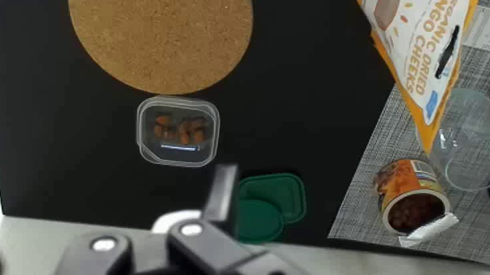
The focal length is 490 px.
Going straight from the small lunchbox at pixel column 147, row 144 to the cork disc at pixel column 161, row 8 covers eighteen centimetres.
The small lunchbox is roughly ten centimetres across.
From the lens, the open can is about fifty-eight centimetres away.
